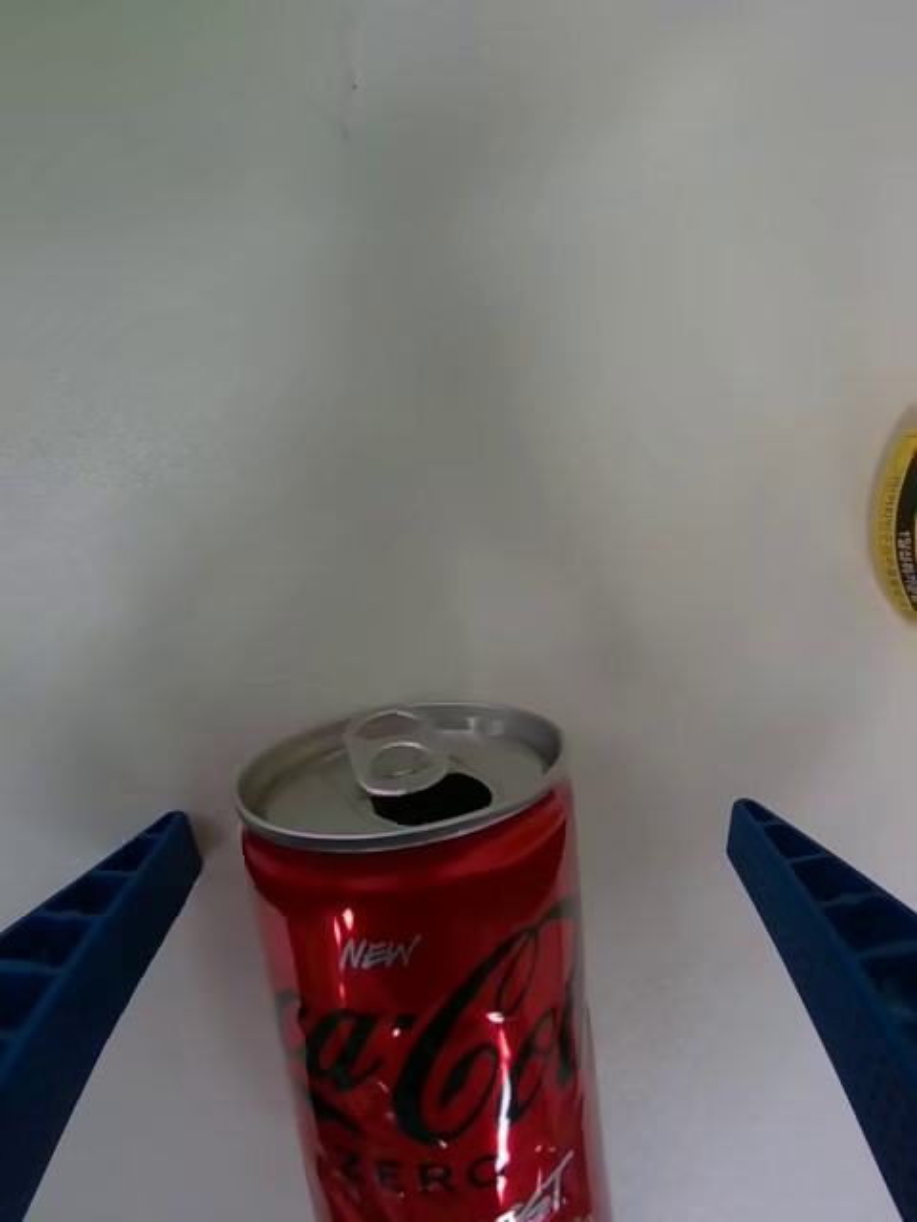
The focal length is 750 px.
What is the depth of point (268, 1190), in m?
0.153
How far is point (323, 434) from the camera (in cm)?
13.3
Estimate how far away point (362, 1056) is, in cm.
10.1
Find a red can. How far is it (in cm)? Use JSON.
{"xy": [432, 955], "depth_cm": 9.6}
